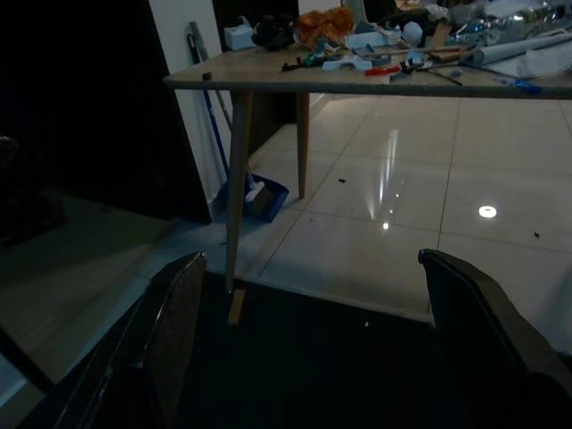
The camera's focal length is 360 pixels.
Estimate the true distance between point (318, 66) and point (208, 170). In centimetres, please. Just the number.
81.6

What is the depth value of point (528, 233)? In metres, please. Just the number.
1.238

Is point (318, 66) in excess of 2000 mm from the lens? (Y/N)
N.

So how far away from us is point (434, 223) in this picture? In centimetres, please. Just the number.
134.4

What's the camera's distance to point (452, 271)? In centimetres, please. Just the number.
9.2

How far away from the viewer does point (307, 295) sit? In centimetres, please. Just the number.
113.0

